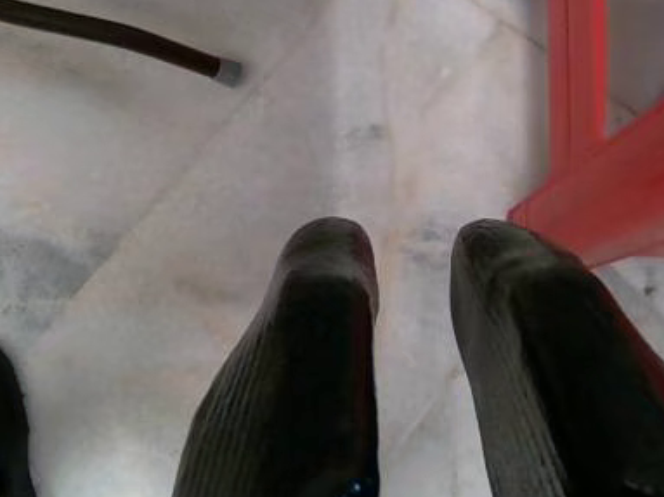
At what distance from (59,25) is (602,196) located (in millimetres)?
459

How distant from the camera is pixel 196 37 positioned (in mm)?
702

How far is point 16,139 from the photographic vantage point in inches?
27.00

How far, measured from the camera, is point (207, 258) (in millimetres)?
677

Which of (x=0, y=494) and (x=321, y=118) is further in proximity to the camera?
(x=321, y=118)

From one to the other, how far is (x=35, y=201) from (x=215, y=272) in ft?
0.634

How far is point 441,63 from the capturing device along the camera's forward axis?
705mm

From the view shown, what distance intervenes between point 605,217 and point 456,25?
296 mm

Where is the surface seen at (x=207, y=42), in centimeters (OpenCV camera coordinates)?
(-12.8, -21.2, 70.2)

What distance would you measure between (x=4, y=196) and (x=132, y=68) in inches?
7.09

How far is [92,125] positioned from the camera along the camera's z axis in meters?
0.689

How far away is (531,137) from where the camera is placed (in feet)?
2.291

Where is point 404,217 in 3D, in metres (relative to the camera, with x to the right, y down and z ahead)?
(0.071, -0.031, 0.689)

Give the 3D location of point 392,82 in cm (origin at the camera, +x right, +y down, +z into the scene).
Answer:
(6.2, -16.9, 70.2)

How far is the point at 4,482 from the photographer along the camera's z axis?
0.610 m

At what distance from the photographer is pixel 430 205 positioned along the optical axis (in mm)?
690

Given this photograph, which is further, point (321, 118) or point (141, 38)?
point (321, 118)

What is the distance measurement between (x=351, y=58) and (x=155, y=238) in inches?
10.50

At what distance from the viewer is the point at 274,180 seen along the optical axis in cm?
68.8

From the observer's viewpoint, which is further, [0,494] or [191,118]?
[191,118]

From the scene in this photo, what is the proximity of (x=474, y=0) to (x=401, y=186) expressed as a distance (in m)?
0.210
